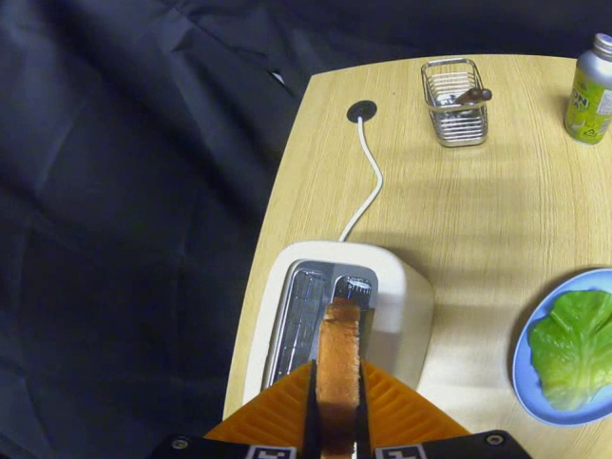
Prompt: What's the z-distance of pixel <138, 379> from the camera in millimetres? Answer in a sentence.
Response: I'd estimate 577mm.

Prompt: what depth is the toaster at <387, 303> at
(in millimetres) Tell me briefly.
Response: About 210mm from the camera.

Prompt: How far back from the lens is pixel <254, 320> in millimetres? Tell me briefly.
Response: About 475mm.

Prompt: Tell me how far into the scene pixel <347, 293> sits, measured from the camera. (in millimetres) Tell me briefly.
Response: Close to 233mm.

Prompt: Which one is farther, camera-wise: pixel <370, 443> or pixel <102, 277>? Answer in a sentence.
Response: I'd go with pixel <102, 277>.

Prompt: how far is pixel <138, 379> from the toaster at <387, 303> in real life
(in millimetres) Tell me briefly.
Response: About 681mm.

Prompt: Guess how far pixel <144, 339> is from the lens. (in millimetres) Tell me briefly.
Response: 620mm from the camera.

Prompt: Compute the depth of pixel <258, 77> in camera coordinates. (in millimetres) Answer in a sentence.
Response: I'd say 757mm.

